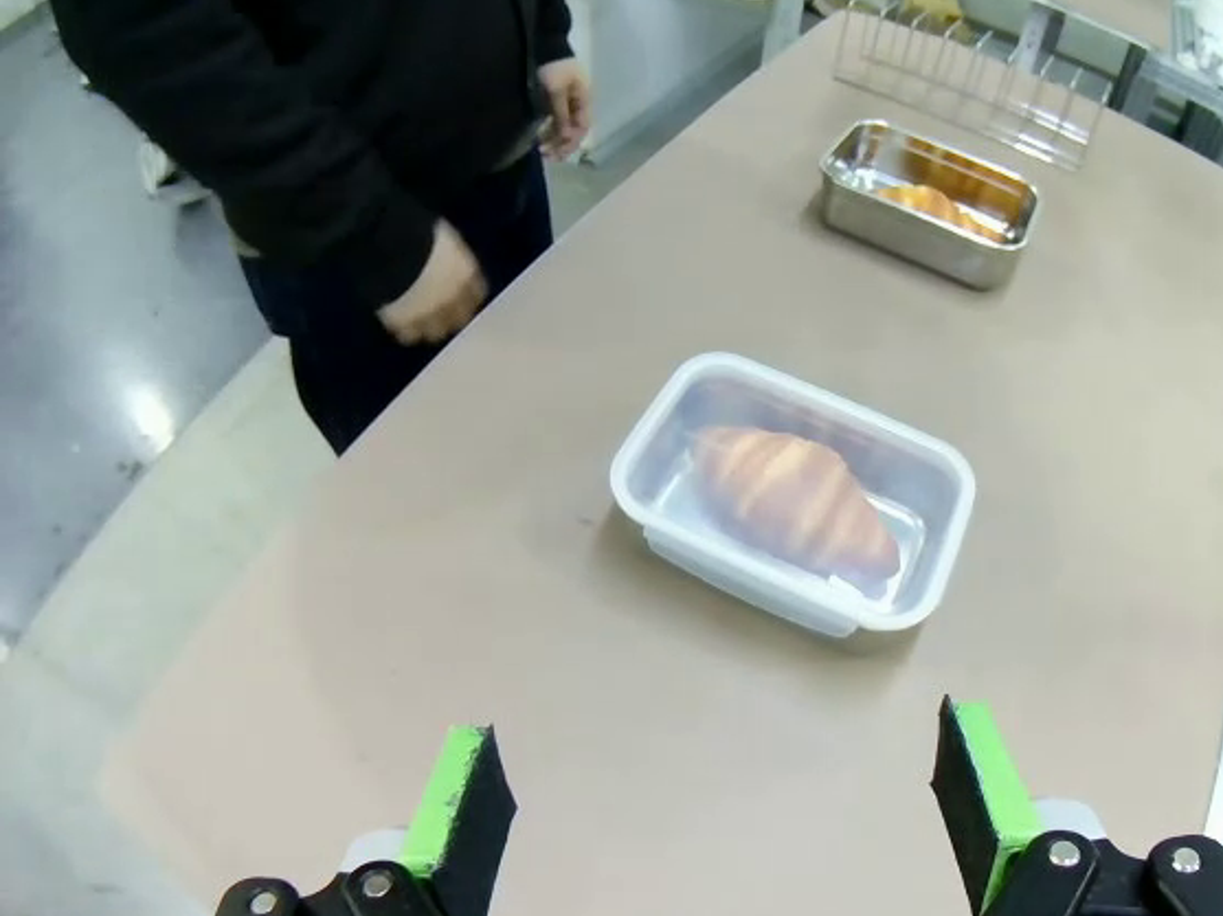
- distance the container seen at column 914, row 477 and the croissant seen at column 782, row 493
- 8.3cm or so.
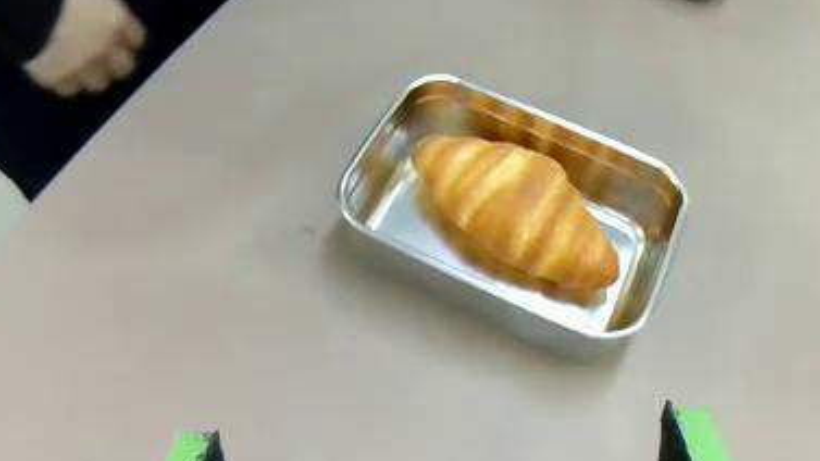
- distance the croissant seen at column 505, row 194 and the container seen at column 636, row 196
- 8.6cm or so.
